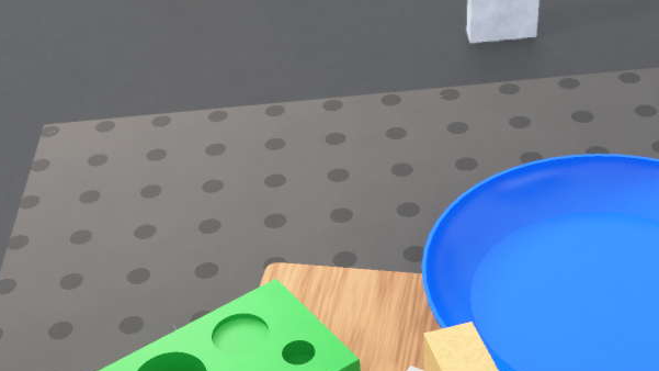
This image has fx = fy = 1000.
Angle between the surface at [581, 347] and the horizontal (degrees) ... 0
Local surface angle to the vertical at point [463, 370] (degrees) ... 90
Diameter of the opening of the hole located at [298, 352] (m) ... 0.02
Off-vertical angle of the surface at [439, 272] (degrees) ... 47
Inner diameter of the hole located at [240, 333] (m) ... 0.04
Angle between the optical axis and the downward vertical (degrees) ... 53
